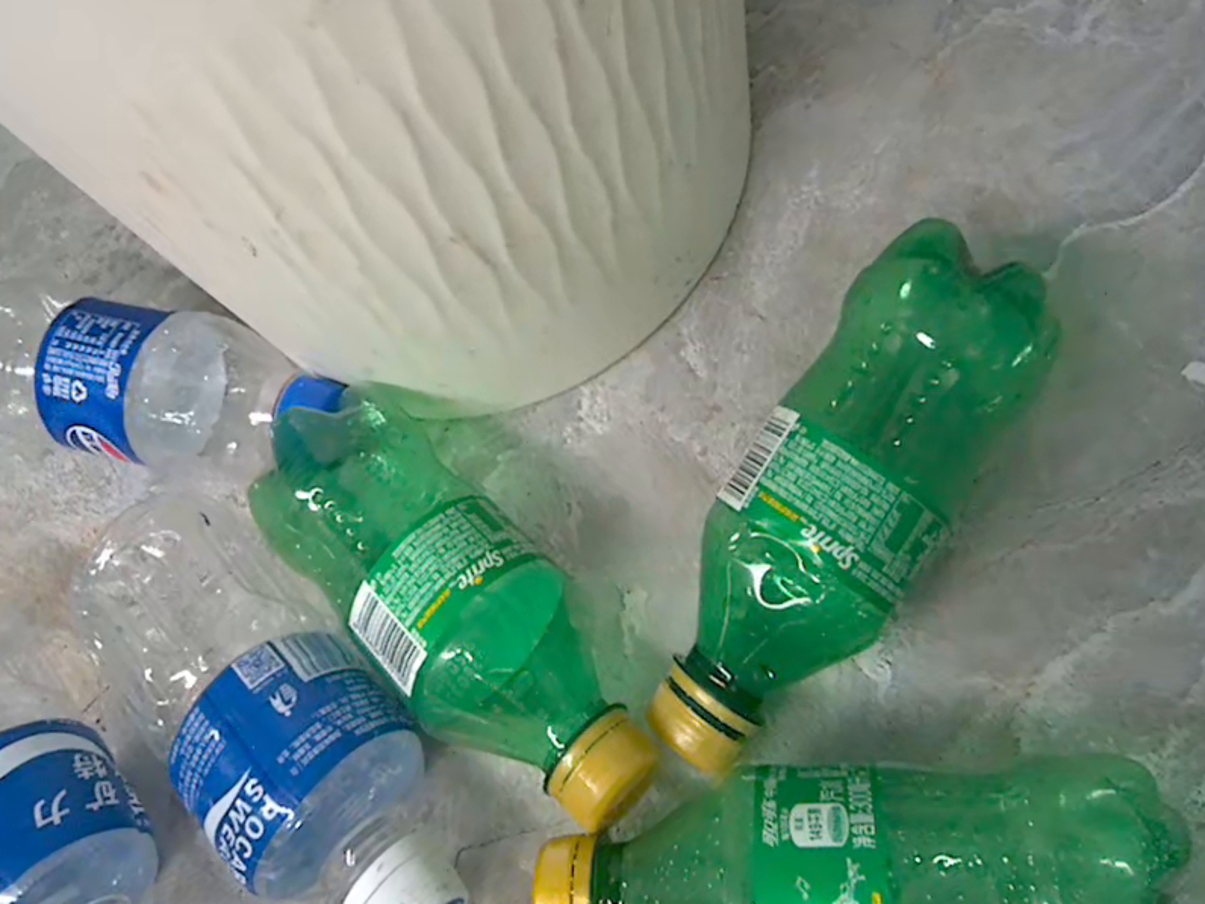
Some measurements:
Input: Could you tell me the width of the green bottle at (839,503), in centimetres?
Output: Something like 5.6 centimetres.
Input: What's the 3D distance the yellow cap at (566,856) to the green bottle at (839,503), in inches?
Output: About 4.6 inches, straight-line.
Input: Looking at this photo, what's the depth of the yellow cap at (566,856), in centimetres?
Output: Looks like 27.7 centimetres.
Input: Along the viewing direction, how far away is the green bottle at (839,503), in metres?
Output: Depth: 0.277 metres.
